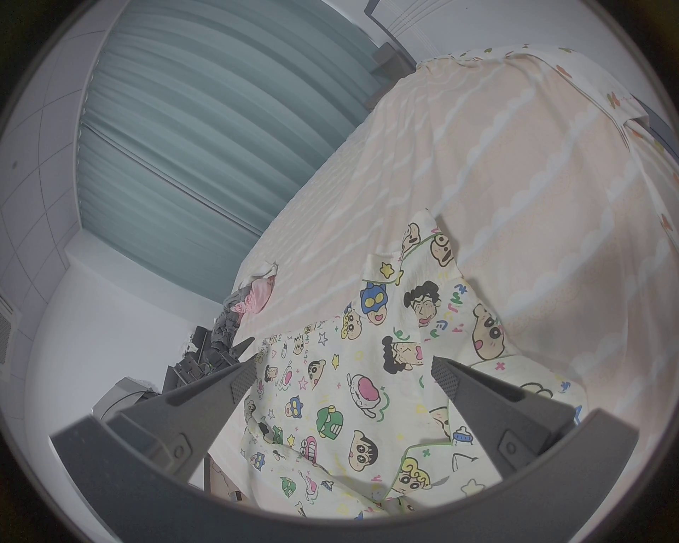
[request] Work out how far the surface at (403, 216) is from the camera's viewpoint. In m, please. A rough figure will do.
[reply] 0.27 m from the camera.
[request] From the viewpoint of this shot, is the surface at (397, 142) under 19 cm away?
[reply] no
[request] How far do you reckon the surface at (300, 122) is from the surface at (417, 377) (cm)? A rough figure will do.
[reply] They're about 144 cm apart.
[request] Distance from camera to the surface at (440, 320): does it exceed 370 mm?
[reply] no
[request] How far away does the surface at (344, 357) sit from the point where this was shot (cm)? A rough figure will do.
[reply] Maybe 24 cm.
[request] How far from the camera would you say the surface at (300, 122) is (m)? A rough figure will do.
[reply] That's 1.01 m.
